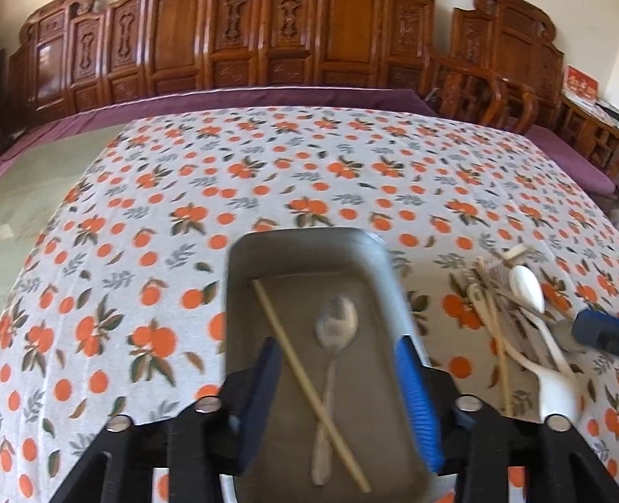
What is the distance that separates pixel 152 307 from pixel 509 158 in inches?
26.41

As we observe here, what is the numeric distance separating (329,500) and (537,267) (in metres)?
0.344

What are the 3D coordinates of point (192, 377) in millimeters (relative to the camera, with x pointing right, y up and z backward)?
(-91, -94, -214)

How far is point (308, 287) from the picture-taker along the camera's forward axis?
27.6cm

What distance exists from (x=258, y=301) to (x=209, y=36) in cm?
122.5

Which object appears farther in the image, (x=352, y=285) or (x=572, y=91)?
(x=572, y=91)

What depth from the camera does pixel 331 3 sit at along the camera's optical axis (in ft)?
3.162

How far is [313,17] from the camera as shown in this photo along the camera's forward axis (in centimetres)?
99.4

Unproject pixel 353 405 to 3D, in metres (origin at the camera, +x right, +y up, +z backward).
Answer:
(0.030, -0.110, -0.203)

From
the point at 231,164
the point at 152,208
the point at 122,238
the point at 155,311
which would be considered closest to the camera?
the point at 155,311

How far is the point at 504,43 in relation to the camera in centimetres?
101.8

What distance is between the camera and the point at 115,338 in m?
0.230

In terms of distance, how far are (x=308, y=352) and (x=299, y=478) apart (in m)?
0.096

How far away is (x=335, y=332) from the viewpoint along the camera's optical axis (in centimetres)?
23.3

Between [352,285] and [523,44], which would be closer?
[352,285]

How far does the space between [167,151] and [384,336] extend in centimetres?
44.3

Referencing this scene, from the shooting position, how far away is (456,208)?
15.15 inches

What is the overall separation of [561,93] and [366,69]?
3.626 ft

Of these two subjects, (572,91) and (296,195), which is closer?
(296,195)

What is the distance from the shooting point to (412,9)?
38.24 inches

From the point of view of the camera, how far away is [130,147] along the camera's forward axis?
48.5 cm

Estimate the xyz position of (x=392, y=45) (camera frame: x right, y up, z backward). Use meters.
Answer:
(0.316, 0.860, -1.060)

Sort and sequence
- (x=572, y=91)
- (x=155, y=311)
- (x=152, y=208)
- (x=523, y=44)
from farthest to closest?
(x=572, y=91)
(x=523, y=44)
(x=152, y=208)
(x=155, y=311)
